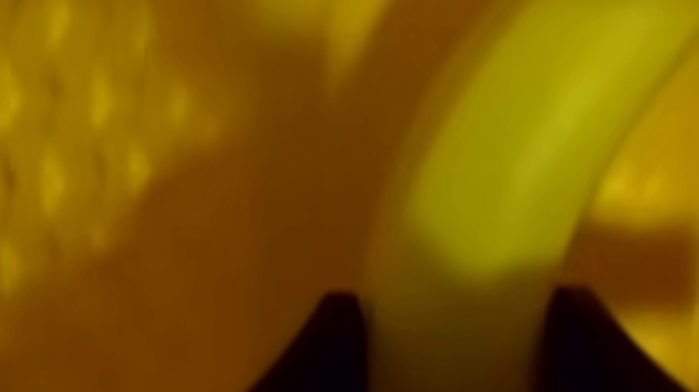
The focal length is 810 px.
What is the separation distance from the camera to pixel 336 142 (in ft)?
0.584

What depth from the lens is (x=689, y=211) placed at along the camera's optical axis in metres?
0.179

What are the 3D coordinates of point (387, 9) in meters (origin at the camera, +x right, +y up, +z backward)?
(0.008, 0.041, -0.173)

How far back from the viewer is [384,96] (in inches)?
6.89

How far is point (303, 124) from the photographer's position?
0.178 metres

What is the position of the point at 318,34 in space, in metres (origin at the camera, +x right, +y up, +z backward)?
(-0.007, 0.035, -0.175)

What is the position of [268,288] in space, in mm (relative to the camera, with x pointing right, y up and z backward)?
(-19, -21, -183)

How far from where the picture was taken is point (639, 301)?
0.600ft

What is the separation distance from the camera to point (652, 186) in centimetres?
17.8

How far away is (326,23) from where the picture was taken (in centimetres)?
17.4

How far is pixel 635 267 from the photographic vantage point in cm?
18.1

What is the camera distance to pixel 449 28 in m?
0.171
